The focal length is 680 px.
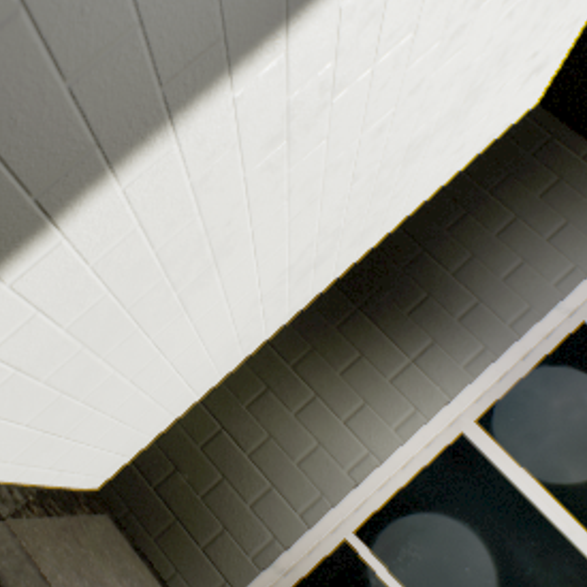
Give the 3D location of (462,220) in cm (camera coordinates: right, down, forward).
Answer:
(90, -40, 408)

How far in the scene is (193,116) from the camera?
150cm

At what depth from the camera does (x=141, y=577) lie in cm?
311

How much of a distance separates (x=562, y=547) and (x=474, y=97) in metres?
2.30

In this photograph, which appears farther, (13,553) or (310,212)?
(310,212)

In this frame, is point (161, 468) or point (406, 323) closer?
point (161, 468)

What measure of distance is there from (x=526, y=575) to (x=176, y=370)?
7.00ft

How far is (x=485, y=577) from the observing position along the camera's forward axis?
370 cm

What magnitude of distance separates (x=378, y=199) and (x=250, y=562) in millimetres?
1932

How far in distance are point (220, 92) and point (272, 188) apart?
2.25 feet

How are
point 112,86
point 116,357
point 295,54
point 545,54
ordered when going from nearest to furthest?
point 112,86 → point 295,54 → point 116,357 → point 545,54

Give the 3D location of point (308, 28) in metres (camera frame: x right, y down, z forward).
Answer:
(0.02, -0.61, 1.61)

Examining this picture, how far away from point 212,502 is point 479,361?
1599 millimetres

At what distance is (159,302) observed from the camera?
2.19m

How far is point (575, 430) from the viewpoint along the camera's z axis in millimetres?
3929

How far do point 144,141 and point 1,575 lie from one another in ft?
4.20

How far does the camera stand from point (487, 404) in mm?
3934

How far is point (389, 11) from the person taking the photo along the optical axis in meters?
1.87

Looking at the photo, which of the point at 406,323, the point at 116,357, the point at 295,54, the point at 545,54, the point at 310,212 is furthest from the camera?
the point at 406,323

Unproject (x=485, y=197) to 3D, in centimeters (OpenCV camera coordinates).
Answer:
(104, -54, 412)

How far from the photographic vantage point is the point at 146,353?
248 centimetres

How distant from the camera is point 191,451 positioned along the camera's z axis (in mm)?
3667

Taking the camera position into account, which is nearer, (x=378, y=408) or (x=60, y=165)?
(x=60, y=165)
